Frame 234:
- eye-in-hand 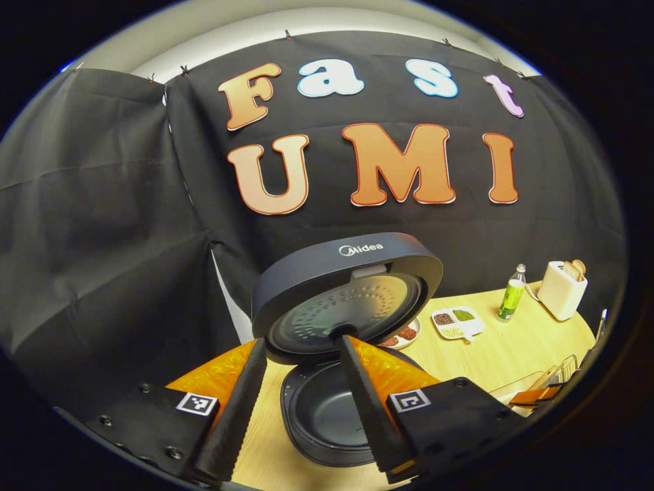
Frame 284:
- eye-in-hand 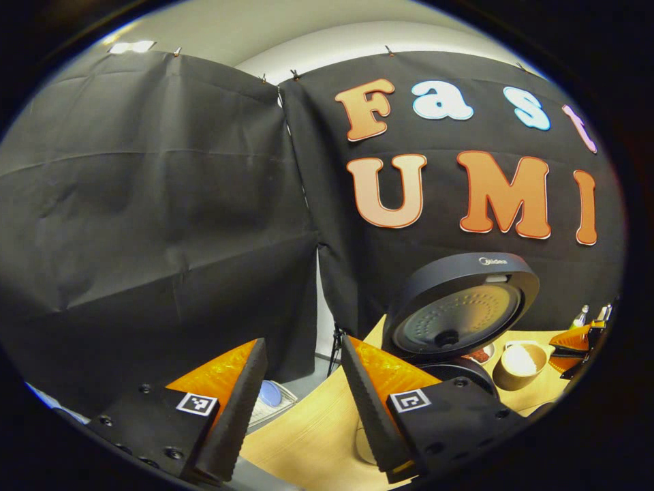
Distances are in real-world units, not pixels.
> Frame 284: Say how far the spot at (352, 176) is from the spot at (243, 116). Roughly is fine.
Approximately 57 cm.
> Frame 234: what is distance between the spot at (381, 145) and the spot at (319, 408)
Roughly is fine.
About 76 cm.
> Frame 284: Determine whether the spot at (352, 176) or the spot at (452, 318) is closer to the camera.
Pretty sure it's the spot at (452, 318).
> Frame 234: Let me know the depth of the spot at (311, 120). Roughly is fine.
63 cm.
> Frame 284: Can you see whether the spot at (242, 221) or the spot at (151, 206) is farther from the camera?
I think the spot at (242, 221).
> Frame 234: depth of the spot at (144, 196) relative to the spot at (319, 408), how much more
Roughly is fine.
28 cm more distance.
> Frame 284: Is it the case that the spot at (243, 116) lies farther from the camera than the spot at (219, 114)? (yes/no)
yes
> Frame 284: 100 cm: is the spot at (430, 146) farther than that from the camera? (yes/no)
no
